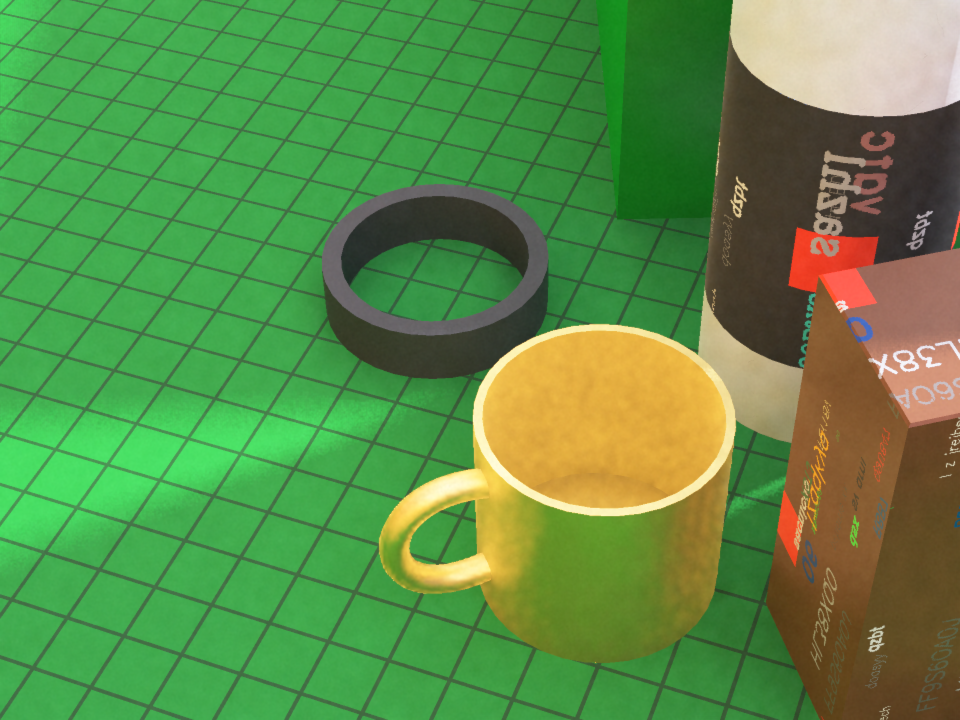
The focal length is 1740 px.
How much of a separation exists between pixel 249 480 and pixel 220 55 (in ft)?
0.906

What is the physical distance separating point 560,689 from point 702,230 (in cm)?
24.3

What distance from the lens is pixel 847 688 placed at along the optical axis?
1.771 ft

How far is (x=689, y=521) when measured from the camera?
55.1 centimetres

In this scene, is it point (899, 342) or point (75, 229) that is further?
point (75, 229)

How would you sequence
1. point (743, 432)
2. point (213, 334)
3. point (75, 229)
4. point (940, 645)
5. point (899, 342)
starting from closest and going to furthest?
point (899, 342)
point (940, 645)
point (743, 432)
point (213, 334)
point (75, 229)

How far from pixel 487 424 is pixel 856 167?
0.148 metres

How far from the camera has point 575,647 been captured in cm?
58.6

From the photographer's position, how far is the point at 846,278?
0.495 m

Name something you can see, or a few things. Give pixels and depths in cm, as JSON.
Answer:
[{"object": "mug", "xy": [591, 452], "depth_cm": 63.8}]

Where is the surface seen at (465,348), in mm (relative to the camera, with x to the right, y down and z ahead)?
(-6, -4, 678)

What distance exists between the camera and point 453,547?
627 mm

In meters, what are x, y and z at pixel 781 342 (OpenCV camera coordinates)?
(0.109, -0.006, 0.627)

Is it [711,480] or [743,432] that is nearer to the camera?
[711,480]

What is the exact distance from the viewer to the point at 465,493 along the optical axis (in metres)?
0.558

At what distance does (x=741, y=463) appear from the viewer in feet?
2.142

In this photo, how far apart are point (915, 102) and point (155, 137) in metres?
0.383

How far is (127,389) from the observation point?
27.02 inches
